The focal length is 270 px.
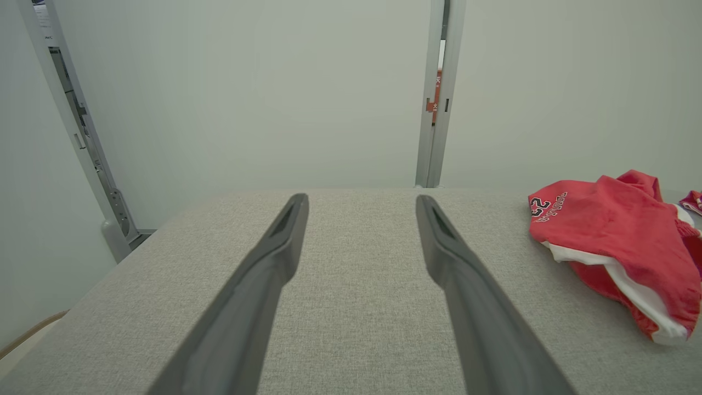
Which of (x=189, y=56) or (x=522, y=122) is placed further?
(x=522, y=122)

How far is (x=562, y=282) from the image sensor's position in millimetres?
284

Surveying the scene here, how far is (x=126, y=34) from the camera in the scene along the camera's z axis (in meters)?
0.666

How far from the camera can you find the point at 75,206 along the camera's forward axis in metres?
0.574

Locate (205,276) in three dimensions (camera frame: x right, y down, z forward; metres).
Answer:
(-0.172, 0.103, 0.312)

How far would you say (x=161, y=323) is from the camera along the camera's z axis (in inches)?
10.07

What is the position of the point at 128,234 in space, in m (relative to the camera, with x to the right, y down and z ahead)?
(-0.772, 0.158, 0.901)

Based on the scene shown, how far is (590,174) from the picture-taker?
0.817 m

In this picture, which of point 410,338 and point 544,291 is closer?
point 410,338

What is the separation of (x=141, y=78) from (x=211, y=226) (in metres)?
0.595

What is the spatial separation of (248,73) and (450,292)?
77.9cm

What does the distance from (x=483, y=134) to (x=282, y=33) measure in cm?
61.4

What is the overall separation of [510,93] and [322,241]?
679 millimetres

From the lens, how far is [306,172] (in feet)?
2.727

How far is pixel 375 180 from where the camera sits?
839 mm

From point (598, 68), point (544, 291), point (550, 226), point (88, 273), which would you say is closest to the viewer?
point (544, 291)

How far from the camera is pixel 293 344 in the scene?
9.22 inches

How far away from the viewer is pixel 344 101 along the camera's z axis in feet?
2.425

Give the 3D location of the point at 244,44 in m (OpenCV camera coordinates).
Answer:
(-0.274, -0.372, 0.680)

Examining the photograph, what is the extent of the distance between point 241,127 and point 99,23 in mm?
435

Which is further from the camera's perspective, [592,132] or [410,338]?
[592,132]

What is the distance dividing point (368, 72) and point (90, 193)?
748 mm

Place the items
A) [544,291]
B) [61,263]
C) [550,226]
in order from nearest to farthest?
[544,291] < [550,226] < [61,263]
